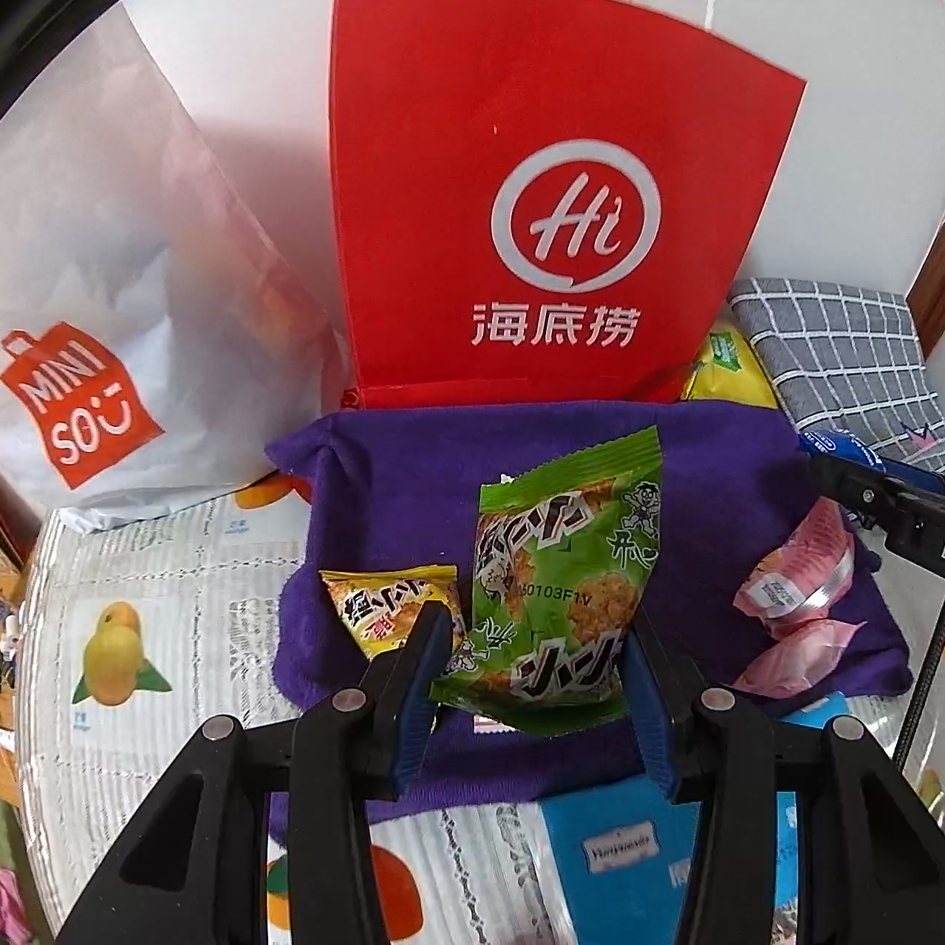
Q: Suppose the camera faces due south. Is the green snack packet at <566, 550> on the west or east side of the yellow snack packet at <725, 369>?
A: East.
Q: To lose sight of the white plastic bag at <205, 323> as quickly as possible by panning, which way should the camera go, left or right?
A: Right.
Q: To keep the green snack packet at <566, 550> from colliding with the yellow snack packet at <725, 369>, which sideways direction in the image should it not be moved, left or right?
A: Right.
